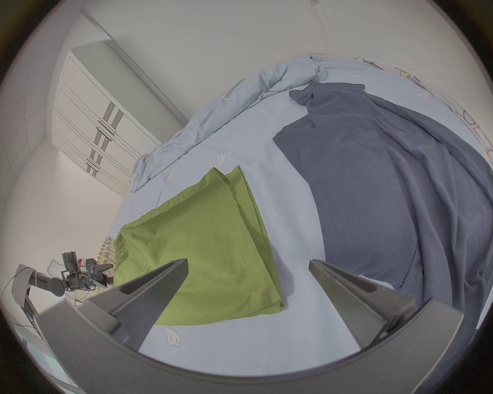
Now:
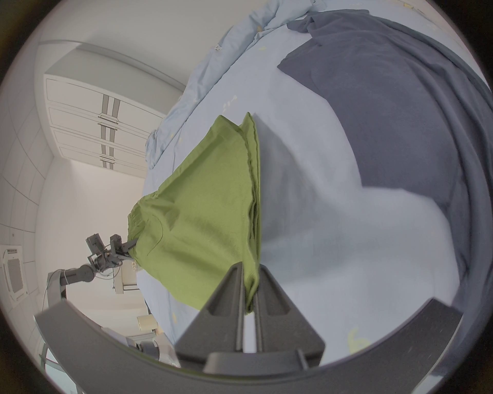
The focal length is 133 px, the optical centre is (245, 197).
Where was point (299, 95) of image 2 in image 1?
[286, 173]
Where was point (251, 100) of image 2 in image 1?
[244, 164]
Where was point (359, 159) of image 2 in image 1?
[327, 245]
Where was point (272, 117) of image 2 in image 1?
[259, 188]
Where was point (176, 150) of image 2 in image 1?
[163, 185]
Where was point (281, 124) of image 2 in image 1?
[266, 198]
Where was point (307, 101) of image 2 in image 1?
[292, 181]
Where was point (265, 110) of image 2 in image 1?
[254, 180]
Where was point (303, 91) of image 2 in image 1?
[290, 170]
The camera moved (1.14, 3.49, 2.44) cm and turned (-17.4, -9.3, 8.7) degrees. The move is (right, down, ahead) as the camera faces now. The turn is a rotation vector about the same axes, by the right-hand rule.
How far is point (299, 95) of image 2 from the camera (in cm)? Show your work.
Same point in image 1: (286, 173)
Lens distortion: too large to triangulate
Depth ≈ 15.5 cm
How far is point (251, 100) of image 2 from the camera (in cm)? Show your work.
Same point in image 1: (244, 164)
Lens distortion: too large to triangulate
Depth ≈ 22.4 cm
